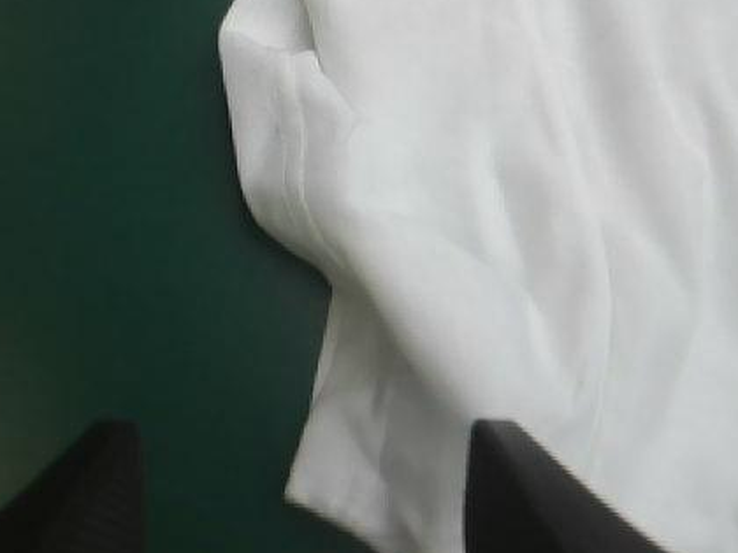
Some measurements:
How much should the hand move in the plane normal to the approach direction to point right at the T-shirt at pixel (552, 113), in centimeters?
It's 6.7 centimeters right and 2.4 centimeters up.
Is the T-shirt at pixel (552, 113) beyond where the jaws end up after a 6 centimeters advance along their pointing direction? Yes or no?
Yes
